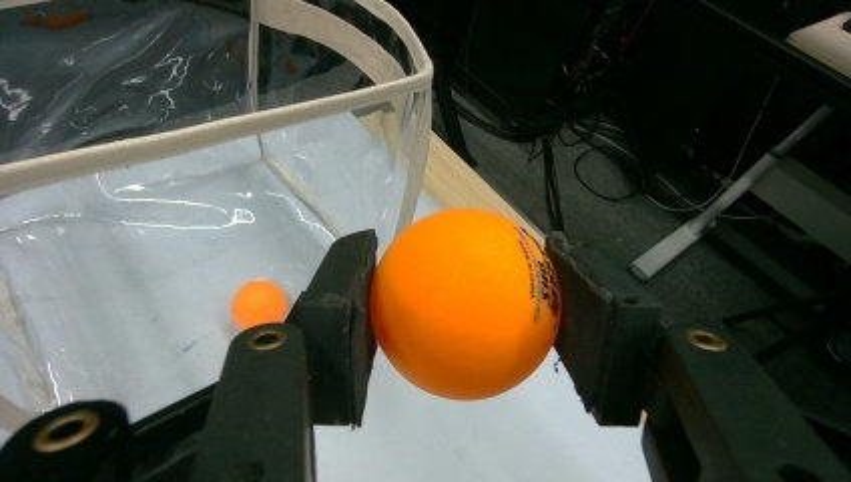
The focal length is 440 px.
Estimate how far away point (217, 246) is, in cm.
37.8
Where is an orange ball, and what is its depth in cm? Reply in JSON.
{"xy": [261, 304], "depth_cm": 31.8}
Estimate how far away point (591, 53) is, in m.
1.660
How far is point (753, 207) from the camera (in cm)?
146.4
